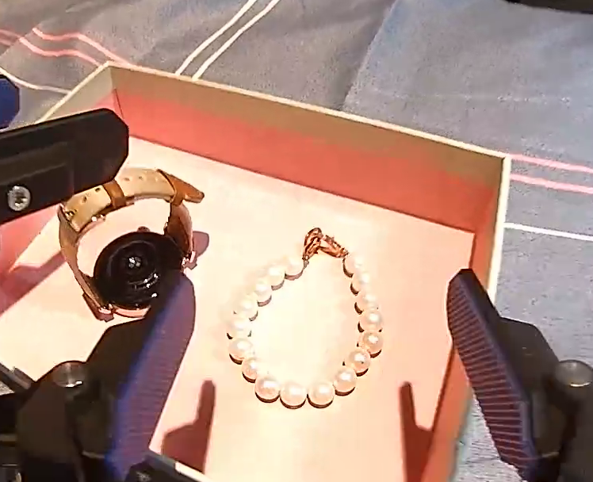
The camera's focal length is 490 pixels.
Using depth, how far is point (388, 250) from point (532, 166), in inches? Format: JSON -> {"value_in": 3.8}
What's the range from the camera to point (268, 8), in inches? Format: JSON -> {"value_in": 12.8}
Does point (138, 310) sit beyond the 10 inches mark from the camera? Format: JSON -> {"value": false}
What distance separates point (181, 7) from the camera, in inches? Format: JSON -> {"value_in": 12.4}
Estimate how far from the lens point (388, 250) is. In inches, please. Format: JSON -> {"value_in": 8.3}
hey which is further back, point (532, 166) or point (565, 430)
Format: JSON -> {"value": "point (532, 166)"}
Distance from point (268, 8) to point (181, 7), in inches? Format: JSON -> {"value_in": 2.5}
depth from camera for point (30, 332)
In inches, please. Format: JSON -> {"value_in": 7.4}
